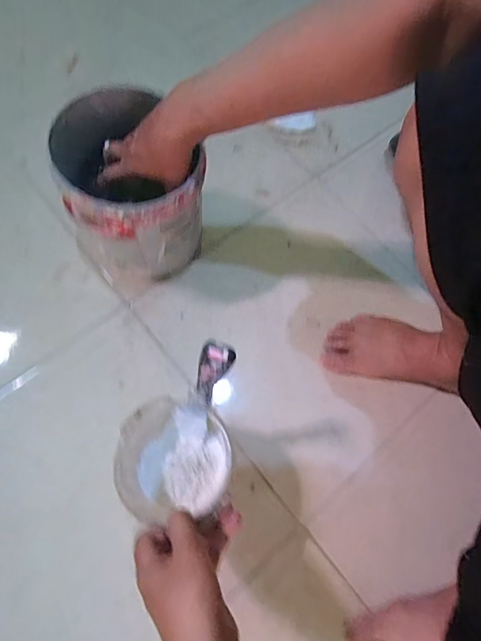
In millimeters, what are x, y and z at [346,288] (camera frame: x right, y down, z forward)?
(171, -51, 612)

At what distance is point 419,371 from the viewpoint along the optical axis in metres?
0.527

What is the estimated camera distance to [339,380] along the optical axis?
1.889ft

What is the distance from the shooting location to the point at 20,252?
0.592 meters

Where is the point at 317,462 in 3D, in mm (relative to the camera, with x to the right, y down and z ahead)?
(109, 200, 535)

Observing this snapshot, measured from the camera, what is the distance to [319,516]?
514 millimetres

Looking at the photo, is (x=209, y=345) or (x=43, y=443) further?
(x=43, y=443)

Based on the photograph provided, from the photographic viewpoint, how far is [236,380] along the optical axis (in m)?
0.566

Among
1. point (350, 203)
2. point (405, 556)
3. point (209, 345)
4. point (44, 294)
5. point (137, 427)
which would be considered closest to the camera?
point (209, 345)

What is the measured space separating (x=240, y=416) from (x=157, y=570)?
0.256 m

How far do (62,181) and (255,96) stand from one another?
0.740 ft

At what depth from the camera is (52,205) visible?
2.017 ft

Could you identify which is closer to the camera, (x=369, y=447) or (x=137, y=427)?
(x=137, y=427)

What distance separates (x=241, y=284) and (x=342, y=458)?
299 millimetres

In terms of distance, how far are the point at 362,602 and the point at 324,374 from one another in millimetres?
292

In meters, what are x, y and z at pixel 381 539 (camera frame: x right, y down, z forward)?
(0.188, 0.292, 0.507)

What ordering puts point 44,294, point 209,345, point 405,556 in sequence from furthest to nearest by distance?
point 44,294
point 405,556
point 209,345

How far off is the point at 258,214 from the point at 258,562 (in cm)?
52.2

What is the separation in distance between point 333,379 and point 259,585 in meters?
0.287

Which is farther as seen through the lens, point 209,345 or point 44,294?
point 44,294

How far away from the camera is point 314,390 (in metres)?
0.571

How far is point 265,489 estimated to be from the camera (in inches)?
20.23

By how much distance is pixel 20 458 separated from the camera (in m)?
0.510
